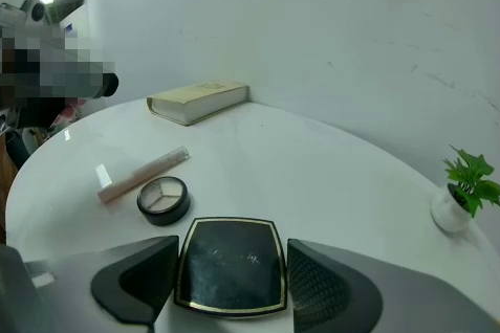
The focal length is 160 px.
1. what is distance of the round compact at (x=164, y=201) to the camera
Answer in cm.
13.9
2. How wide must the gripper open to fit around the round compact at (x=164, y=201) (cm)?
4.7
